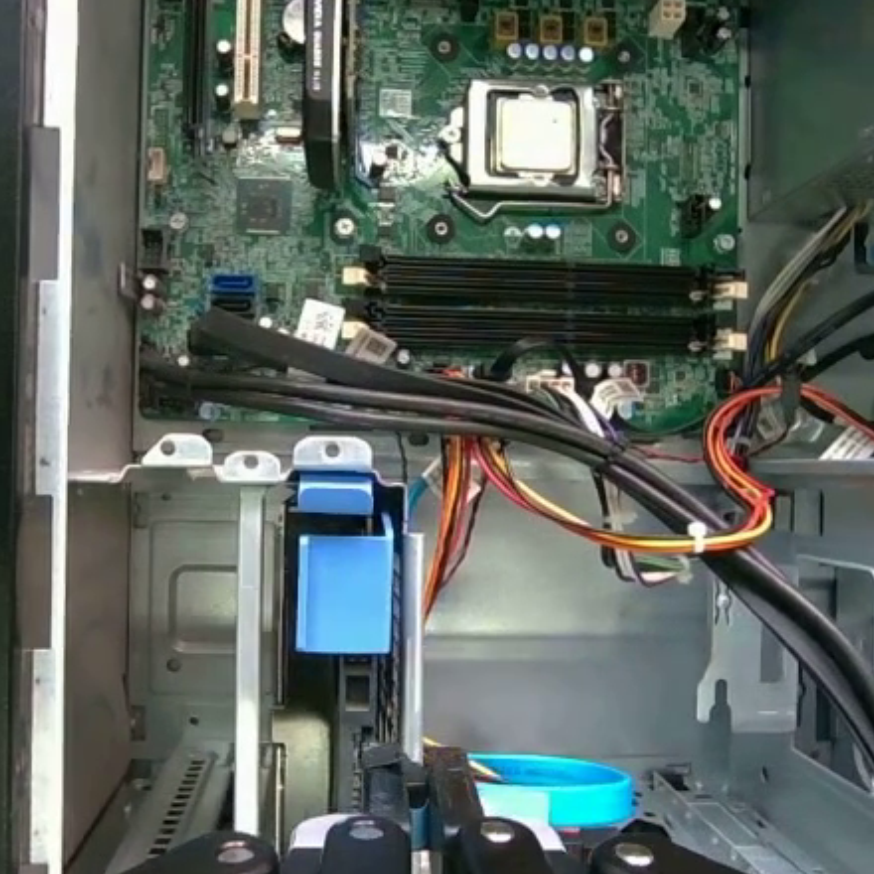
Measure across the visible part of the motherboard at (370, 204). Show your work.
Physical size ≈ 24.8 cm
Endpoints: (140, 204), (739, 204)
Size in the image = 739 − 140 = 599 px
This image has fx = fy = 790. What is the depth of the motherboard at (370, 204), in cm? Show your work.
Depth = focal length × physical size ÷ size in the image = 790 × 24.8 ÷ 599 = 32.7 cm
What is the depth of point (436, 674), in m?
0.336
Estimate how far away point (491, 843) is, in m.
0.108
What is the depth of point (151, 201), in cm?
31.4
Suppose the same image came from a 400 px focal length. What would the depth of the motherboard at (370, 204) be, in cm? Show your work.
Depth = focal length × physical size ÷ size in the image = 400 × 24.8 ÷ 599 = 16.6 cm
